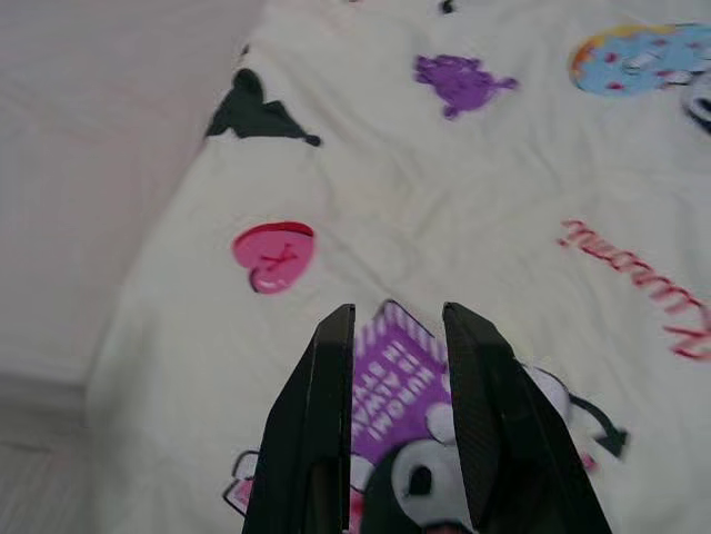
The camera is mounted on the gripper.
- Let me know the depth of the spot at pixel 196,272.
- It's about 376 mm away.
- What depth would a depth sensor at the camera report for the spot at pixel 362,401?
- 318 mm.
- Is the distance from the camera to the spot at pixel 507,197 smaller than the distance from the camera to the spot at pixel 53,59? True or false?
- true
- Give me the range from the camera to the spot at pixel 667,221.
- About 376 mm.
